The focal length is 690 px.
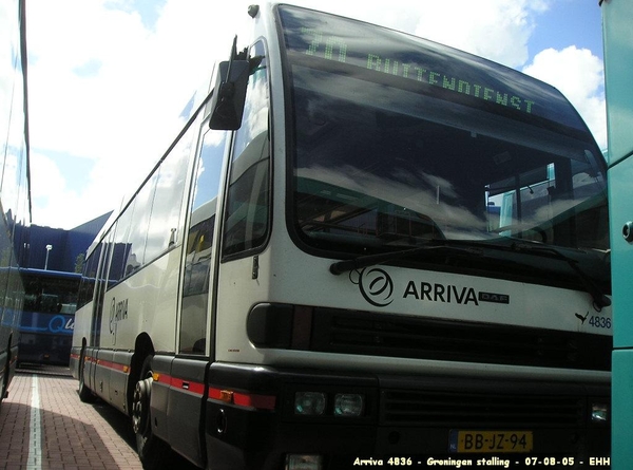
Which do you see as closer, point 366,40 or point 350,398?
point 350,398

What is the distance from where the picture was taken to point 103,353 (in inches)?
336

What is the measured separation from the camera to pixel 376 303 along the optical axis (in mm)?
3719

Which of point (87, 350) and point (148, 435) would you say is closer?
point (148, 435)

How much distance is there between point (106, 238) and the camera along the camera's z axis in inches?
460

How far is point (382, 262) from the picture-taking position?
3.72 metres

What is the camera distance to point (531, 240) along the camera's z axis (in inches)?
165

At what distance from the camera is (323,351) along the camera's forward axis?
359 cm

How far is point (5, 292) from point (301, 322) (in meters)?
5.64

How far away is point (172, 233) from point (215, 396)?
2171 mm

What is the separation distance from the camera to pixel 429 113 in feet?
14.4

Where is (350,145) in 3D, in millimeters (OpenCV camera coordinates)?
(201, -526, 4055)

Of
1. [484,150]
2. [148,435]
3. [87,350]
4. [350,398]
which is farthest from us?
[87,350]

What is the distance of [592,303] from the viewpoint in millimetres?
4230

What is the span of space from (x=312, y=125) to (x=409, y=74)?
34.7 inches

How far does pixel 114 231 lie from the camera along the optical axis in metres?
10.6

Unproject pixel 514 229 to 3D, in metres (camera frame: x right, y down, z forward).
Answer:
(1.20, -0.03, 4.20)

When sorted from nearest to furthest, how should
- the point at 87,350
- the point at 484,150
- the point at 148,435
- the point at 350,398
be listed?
the point at 350,398, the point at 484,150, the point at 148,435, the point at 87,350

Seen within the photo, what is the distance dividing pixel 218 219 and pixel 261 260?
0.78m

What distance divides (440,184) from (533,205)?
2.21ft

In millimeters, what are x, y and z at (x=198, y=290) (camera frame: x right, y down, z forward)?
(-774, 368, 4547)

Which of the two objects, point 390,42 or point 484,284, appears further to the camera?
point 390,42

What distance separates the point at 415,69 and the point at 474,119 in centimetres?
51
